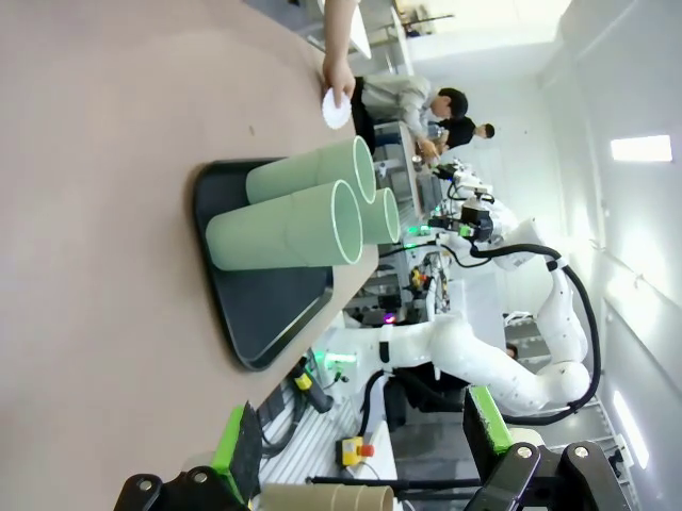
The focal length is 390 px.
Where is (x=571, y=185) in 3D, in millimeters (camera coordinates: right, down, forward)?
(2877, -946, 4192)

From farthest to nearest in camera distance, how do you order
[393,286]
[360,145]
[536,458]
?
[393,286]
[360,145]
[536,458]

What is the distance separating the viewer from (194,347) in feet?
1.242

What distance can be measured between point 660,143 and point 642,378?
2.081m

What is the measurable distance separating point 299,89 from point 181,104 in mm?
380

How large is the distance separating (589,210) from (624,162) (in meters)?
1.052

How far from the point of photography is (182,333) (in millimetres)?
365

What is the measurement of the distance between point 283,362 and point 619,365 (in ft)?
13.332

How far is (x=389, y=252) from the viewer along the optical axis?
7.709 ft

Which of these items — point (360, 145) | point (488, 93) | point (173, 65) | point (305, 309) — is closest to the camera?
point (173, 65)

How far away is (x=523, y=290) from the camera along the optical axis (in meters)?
5.022

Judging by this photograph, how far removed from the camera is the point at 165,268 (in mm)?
355

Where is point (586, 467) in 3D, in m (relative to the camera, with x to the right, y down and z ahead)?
(0.064, 0.054, 0.076)

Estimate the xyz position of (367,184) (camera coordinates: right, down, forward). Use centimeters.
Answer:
(3.4, -10.1, 50.2)

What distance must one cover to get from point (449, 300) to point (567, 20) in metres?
3.516

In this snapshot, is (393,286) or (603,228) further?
(603,228)

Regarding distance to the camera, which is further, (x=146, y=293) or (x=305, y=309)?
(x=305, y=309)

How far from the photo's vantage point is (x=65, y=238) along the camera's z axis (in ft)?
0.816

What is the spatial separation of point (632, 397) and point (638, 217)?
171.5cm

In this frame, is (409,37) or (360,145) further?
(409,37)

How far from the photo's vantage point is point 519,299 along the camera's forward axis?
5066mm

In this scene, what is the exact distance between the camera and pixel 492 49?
11.498ft

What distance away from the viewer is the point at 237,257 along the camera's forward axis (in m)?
0.404
